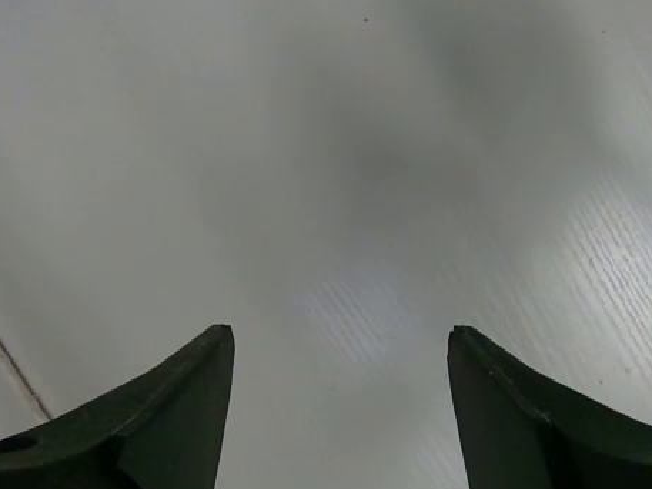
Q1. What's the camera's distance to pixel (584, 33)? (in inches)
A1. Pixel (584, 33) sits about 9.1 inches away.

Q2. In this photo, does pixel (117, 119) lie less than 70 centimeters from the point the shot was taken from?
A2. yes

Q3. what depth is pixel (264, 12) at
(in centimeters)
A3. The camera is 27.5 centimeters from pixel (264, 12).

